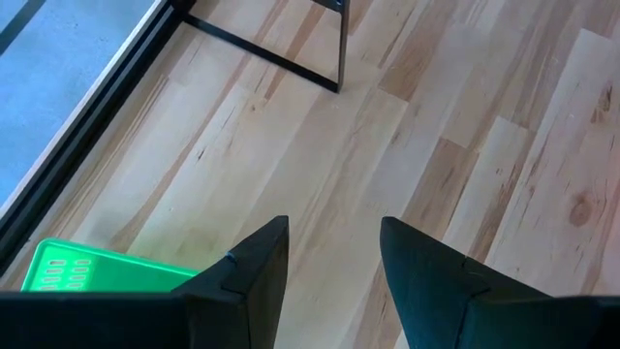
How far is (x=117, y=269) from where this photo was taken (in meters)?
0.303

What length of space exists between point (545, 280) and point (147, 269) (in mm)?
381

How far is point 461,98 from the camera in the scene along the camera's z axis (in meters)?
0.335

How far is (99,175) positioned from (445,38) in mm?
404

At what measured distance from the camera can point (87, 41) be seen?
1.267 metres

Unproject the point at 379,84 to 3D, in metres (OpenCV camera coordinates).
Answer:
(0.073, -0.101, 0.341)

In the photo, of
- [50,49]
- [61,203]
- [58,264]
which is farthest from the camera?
[50,49]

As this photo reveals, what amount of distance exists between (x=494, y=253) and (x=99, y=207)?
1.299 feet

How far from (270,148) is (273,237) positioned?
248 mm

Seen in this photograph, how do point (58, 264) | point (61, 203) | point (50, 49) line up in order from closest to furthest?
point (58, 264), point (61, 203), point (50, 49)

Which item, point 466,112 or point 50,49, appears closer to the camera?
point 466,112

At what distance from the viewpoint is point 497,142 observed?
1.060 feet

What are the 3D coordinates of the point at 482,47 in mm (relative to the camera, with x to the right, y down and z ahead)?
(191, -146, 347)

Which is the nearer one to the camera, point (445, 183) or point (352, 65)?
point (445, 183)

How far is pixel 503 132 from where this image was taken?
32.5 cm

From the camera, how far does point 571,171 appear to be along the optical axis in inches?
12.38

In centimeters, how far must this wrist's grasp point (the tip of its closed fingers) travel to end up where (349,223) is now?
20.4

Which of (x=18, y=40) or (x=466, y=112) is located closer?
(x=466, y=112)

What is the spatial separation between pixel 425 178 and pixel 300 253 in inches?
5.74

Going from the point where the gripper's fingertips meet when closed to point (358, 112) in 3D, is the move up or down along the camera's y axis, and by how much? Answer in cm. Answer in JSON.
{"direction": "up", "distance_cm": 8.8}

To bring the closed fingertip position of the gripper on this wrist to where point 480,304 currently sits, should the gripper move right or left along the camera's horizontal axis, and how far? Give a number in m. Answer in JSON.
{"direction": "right", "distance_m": 0.020}

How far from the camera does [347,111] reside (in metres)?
0.335

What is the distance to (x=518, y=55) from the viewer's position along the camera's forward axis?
34.4cm

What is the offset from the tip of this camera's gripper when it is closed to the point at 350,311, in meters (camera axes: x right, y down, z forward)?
(0.025, 0.106, 0.183)

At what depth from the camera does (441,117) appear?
0.331m

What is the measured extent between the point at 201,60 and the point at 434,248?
34.6 centimetres

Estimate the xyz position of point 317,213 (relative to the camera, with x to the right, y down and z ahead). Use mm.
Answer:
(5, 36, 312)
